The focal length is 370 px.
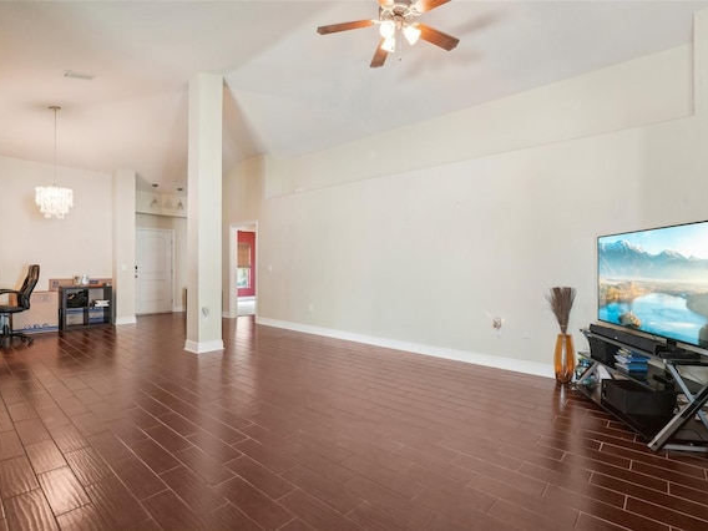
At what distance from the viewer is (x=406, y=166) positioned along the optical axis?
5.51 metres

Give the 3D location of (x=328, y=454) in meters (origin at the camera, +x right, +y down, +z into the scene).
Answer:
(-0.16, 1.20, 2.34)

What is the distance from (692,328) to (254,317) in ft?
24.3

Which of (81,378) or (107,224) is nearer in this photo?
(81,378)

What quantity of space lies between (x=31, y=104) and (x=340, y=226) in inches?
180

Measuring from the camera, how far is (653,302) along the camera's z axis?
298 centimetres

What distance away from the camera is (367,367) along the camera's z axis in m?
4.45

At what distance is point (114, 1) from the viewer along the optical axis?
3320 mm

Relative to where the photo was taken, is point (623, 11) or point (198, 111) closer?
point (623, 11)

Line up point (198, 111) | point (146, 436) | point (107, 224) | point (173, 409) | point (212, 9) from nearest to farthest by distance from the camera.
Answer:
1. point (146, 436)
2. point (173, 409)
3. point (212, 9)
4. point (198, 111)
5. point (107, 224)

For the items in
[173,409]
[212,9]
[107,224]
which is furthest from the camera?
[107,224]

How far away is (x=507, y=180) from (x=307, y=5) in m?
2.92

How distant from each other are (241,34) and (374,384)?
4067 mm

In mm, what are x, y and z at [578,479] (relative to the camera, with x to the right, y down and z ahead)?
(1279, 1216, 2104)

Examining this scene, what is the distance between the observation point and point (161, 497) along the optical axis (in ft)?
6.13

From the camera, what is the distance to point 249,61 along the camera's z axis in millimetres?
4699

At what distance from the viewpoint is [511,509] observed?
1824 millimetres

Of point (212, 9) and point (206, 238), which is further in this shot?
point (206, 238)

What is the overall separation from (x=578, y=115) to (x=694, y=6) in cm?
114

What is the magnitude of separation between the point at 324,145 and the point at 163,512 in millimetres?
5788

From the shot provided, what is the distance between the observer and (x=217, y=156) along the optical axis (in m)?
5.07

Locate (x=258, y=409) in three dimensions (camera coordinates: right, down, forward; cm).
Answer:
(-79, 120, 306)

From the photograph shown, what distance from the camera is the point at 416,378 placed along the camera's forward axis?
158 inches
